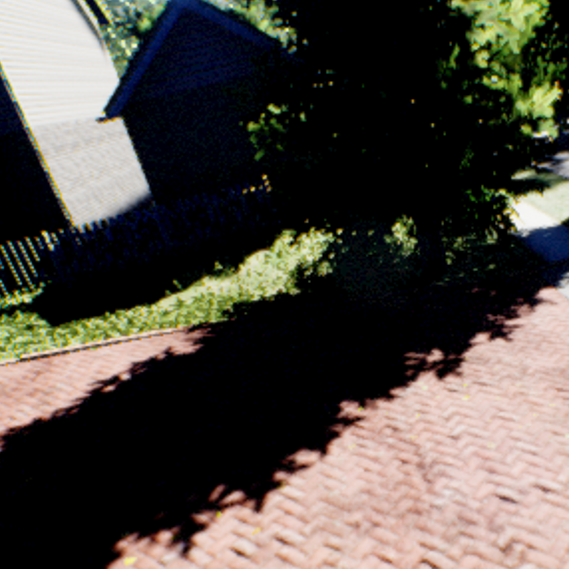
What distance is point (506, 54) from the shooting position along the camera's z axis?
1215cm

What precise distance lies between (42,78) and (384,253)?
1192 centimetres

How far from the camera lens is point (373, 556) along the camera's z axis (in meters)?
5.62

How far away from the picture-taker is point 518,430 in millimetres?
7043

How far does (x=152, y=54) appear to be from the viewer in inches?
706

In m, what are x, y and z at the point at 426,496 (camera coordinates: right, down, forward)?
(1.48, 2.21, 6.27)

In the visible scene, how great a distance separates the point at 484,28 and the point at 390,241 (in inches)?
212

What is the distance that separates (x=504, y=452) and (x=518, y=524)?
4.08 ft

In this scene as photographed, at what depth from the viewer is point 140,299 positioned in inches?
619

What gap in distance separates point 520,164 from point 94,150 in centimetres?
1565

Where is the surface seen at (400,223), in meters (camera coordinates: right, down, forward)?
(2.97, -1.47, 15.79)

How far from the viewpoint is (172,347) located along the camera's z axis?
12.1m

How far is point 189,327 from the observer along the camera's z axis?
1289cm

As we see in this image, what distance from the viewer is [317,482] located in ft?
22.8

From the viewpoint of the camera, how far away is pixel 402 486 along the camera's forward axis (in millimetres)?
6530

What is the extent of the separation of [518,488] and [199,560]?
127 inches

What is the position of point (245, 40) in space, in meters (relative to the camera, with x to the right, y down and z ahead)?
(-0.78, -6.30, 18.17)
